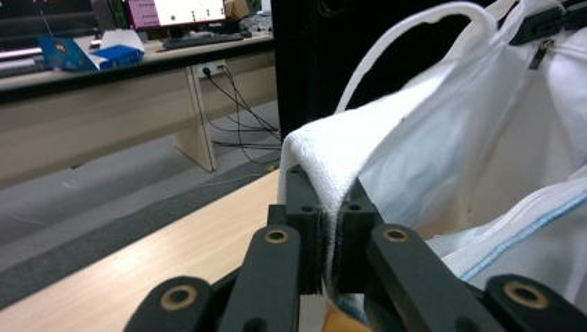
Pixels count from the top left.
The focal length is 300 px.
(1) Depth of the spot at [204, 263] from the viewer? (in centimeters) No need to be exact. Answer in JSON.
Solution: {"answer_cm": 45}
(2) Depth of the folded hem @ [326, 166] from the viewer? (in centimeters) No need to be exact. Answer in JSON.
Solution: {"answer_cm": 9}
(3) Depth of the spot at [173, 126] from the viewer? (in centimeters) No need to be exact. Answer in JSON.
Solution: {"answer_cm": 165}
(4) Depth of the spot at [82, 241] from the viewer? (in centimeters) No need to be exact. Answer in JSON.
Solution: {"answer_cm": 144}
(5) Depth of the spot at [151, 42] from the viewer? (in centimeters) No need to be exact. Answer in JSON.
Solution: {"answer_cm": 174}
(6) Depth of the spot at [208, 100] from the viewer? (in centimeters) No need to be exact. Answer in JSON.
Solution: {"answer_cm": 172}
